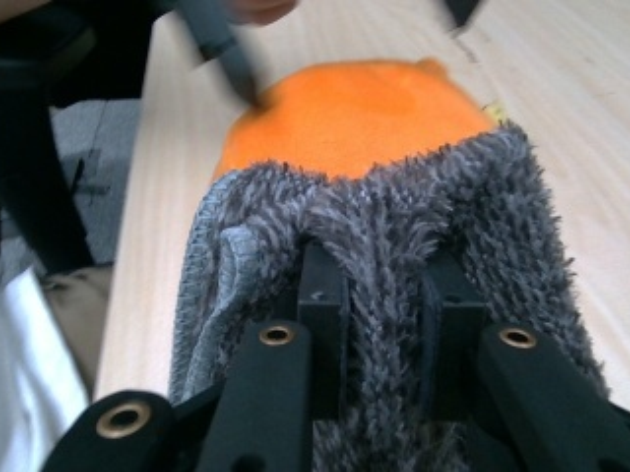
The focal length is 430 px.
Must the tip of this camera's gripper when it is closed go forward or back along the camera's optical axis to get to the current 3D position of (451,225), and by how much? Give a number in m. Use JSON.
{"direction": "back", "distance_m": 0.027}

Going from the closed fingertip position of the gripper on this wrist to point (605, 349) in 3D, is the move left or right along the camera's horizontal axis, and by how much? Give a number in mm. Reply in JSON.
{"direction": "right", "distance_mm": 110}

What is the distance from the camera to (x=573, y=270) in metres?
0.201

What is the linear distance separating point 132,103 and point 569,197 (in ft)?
5.447

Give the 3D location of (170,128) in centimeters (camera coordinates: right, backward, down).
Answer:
(-10.5, -31.3, -7.8)

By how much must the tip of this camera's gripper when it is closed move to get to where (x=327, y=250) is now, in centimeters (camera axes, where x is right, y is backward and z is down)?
(-1.0, 2.9, -0.4)

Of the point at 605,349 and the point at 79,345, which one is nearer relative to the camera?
the point at 605,349

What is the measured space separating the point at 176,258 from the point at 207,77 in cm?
19.1

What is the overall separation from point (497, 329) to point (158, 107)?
0.327m

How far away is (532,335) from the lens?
0.068 m

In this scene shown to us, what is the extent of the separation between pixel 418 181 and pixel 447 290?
0.023m

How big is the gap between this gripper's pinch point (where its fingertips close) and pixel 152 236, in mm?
170

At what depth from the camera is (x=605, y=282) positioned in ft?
0.641

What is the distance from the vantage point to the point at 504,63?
1.072 ft

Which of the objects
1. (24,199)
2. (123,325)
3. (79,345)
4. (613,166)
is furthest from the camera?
(24,199)

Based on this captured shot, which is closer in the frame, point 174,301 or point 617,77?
point 174,301

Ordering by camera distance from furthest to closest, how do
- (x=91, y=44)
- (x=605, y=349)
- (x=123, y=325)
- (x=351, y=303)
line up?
(x=91, y=44) > (x=123, y=325) > (x=605, y=349) > (x=351, y=303)

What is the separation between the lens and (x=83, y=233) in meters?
0.486

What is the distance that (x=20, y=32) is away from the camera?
307 mm

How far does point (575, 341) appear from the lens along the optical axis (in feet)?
0.264

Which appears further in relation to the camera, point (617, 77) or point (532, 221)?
point (617, 77)

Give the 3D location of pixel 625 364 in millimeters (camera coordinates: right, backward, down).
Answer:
(127, -170, 53)

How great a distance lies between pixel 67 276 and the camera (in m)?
0.352

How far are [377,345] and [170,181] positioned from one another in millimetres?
231

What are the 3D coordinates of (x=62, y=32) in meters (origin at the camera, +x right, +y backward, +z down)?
(-0.183, -0.314, -0.148)

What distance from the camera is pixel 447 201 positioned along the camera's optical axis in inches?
3.23
